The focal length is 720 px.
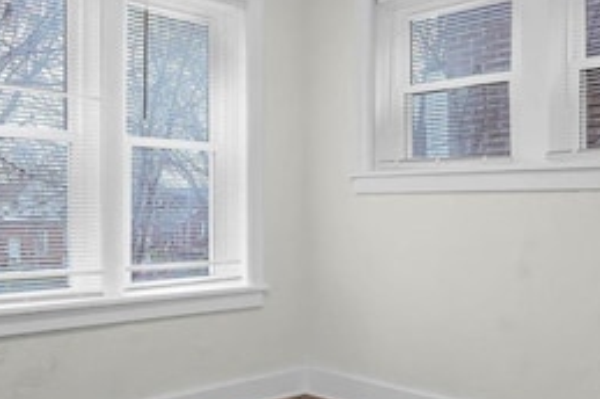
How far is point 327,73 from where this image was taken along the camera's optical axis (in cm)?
432

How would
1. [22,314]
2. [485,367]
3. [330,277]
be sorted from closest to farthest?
[22,314], [485,367], [330,277]

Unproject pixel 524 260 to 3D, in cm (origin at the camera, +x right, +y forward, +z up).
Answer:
(103, 346, -29)

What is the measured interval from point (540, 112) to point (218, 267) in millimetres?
1806

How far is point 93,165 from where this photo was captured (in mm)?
3346

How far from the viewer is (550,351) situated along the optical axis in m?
3.36

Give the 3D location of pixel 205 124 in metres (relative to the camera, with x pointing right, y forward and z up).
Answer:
(-0.54, 3.99, 0.41)

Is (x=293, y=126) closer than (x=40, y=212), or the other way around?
(x=40, y=212)

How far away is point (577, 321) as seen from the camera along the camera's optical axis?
3289mm

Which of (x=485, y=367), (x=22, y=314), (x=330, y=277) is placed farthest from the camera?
(x=330, y=277)

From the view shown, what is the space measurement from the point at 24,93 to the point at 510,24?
2.28 metres

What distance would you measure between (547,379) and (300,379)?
147 cm

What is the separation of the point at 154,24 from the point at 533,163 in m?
1.97

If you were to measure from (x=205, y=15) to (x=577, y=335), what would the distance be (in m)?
2.47

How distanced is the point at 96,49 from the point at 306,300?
193cm

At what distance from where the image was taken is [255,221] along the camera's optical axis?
409cm

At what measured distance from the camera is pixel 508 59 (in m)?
3.63

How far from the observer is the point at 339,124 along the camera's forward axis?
424cm

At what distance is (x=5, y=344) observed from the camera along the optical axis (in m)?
2.93

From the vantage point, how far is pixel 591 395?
3.23 metres

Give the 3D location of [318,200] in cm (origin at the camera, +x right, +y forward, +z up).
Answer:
(10, 434, -2)

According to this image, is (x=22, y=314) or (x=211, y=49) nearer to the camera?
(x=22, y=314)

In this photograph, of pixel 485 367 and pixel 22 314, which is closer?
pixel 22 314
